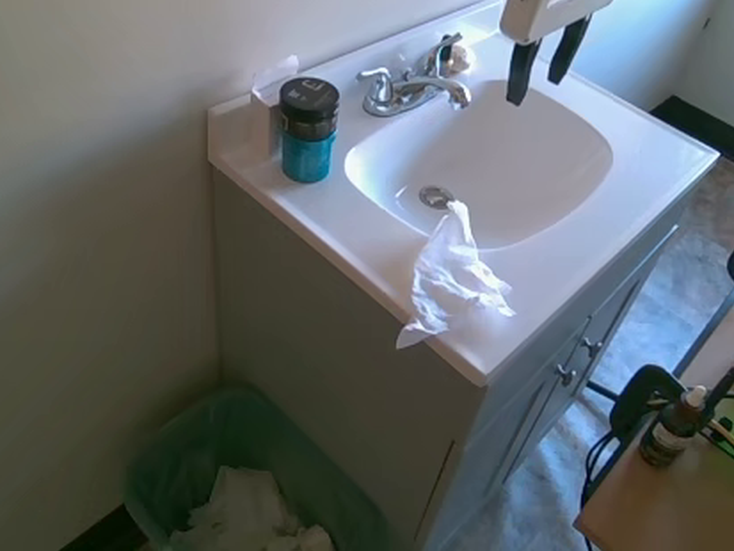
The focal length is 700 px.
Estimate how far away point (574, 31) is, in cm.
83.7
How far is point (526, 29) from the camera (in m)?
0.719
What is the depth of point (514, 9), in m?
0.719
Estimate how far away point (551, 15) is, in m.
0.741
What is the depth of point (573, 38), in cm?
84.2
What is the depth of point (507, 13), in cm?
72.6
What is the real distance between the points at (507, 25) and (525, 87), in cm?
9.9
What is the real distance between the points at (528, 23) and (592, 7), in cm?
13.4
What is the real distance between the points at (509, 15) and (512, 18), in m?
0.006
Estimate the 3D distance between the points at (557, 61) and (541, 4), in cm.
17.2
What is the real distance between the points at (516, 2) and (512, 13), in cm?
1.1
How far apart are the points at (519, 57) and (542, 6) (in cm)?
8.2
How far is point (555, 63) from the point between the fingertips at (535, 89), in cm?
4.6
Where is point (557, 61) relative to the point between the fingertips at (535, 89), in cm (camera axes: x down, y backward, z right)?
-3.7, -1.0, 2.8
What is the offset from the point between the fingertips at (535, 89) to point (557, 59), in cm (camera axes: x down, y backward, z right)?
-3.9, -0.9, 2.8
